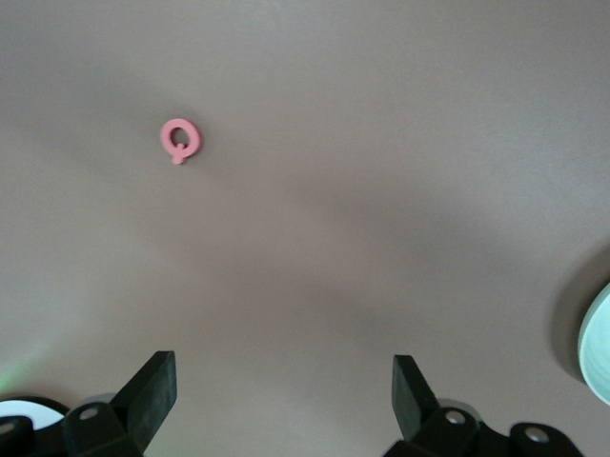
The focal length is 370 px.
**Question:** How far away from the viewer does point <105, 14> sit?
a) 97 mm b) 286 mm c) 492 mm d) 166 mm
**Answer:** b

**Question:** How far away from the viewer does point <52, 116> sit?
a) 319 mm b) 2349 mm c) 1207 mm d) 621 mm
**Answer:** a

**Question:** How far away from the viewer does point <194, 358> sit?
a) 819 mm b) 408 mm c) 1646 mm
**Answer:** b

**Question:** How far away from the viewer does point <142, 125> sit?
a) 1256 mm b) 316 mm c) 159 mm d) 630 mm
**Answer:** b

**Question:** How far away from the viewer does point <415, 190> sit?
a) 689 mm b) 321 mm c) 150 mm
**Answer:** b

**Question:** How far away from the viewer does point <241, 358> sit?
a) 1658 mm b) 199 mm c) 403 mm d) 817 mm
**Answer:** c

